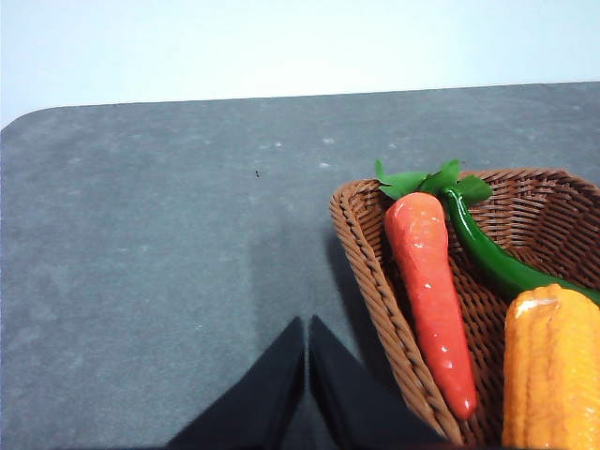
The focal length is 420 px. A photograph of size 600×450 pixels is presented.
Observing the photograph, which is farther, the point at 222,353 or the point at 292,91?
the point at 292,91

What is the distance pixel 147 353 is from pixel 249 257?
0.111 meters

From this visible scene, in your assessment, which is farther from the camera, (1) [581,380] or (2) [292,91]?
(2) [292,91]

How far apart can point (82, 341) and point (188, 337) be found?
2.66 inches

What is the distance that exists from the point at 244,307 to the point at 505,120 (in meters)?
0.502

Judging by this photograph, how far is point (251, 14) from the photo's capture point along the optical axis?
0.642m

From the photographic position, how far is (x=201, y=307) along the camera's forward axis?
0.301 meters

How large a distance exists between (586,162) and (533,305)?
0.363m

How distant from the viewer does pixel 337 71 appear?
0.712m

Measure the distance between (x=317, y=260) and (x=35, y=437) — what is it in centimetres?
21.0

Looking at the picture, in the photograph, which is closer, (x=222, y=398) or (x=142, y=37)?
(x=222, y=398)

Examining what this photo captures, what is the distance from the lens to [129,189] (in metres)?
0.447

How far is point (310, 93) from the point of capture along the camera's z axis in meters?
0.726

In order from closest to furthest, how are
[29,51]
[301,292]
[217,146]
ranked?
[301,292]
[217,146]
[29,51]

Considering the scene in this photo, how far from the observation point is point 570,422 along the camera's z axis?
0.162m

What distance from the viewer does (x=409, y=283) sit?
0.255 m

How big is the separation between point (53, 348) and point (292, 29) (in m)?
0.563

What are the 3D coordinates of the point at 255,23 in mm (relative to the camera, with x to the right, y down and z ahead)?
(-86, -305, 651)

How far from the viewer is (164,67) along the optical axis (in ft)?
2.189

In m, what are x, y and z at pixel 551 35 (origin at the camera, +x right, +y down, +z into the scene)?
(0.409, -0.324, 0.731)

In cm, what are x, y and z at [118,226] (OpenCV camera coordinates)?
(-17.6, 0.2, 38.8)

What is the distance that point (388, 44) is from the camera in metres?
0.699

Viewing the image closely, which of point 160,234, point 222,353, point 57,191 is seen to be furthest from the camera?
point 57,191
